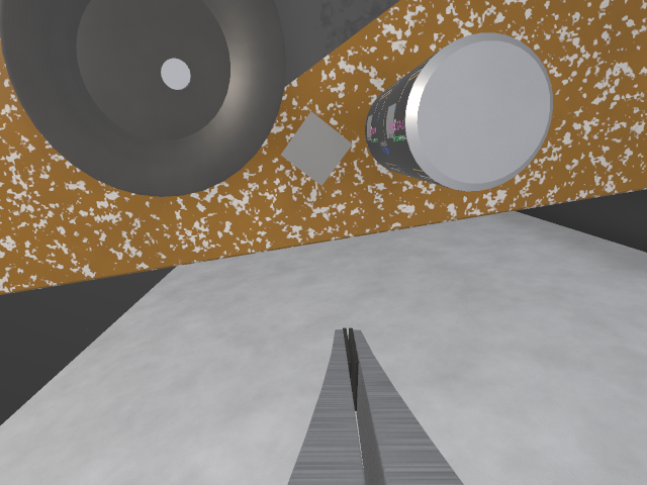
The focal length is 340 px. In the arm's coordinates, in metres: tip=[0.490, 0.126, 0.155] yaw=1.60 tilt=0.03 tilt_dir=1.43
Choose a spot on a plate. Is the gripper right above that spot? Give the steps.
Plate: pixel (125, 96)
Spot straight below the gripper: (324, 231)
Error right in the image ≈ -0.144 m
Error up in the image ≈ 0.101 m
Image right, in the arm's axes = (cos(yaw), sin(yaw)) = (cos(1.60), sin(1.60)) = (-0.029, 1.000)
Image up, in the arm's axes = (-sin(yaw), cos(yaw)) = (-1.000, -0.029)
Move = error right × image right + error up × image up = -0.144 × (-0.029, 1.000) + 0.101 × (-1.000, -0.029) = (-0.097, -0.147) m
New position = tip + move = (0.490, 0.126) + (-0.097, -0.147) = (0.393, -0.021) m
Length of the move = √((-0.097)² + (-0.147)²) = 0.176 m
Lined up (within 0.02 m)? 0.176 ≥ 0.02, so no
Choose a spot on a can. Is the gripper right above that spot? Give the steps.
Can: pixel (464, 114)
Spot straight below the gripper: (324, 231)
Error right in the image ≈ 0.054 m
Error up in the image ≈ 0.082 m
Image right, in the arm's axes = (cos(yaw), sin(yaw)) = (cos(1.60), sin(1.60)) = (-0.029, 1.000)
Image up, in the arm's axes = (-sin(yaw), cos(yaw)) = (-1.000, -0.029)
Move = error right × image right + error up × image up = 0.054 × (-0.029, 1.000) + 0.082 × (-1.000, -0.029) = (-0.084, 0.052) m
New position = tip + move = (0.490, 0.126) + (-0.084, 0.052) = (0.406, 0.178) m
Length of the move = √((-0.084)² + 0.052²) = 0.099 m
Lined up (within 0.02 m)? 0.099 ≥ 0.02, so no
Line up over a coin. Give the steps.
Coin: pixel (176, 74)
Spot straight below the gripper: (324, 231)
Error right in the image ≈ -0.106 m
Error up in the image ≈ 0.116 m
Image right, in the arm's axes = (cos(yaw), sin(yaw)) = (cos(1.60), sin(1.60)) = (-0.029, 1.000)
Image up, in the arm's axes = (-sin(yaw), cos(yaw)) = (-1.000, -0.029)
Move = error right × image right + error up × image up = -0.106 × (-0.029, 1.000) + 0.116 × (-1.000, -0.029) = (-0.113, -0.109) m
New position = tip + move = (0.490, 0.126) + (-0.113, -0.109) = (0.377, 0.017) m
Length of the move = √((-0.113)² + (-0.109)²) = 0.157 m
Already lined up (within 0.02 m)? 0.157 ≥ 0.02, so no
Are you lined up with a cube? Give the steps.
Cube: pixel (316, 149)
Spot straight below the gripper: (324, 231)
Error right in the image ≈ -0.007 m
Error up in the image ≈ 0.066 m
Image right, in the arm's axes = (cos(yaw), sin(yaw)) = (cos(1.60), sin(1.60)) = (-0.029, 1.000)
Image up, in the arm's axes = (-sin(yaw), cos(yaw)) = (-1.000, -0.029)
Move = error right × image right + error up × image up = -0.007 × (-0.029, 1.000) + 0.066 × (-1.000, -0.029) = (-0.066, -0.009) m
New position = tip + move = (0.490, 0.126) + (-0.066, -0.009) = (0.424, 0.117) m
Length of the move = √((-0.066)² + (-0.009)²) = 0.067 m
Lined up (within 0.02 m)? 0.067 ≥ 0.02, so no
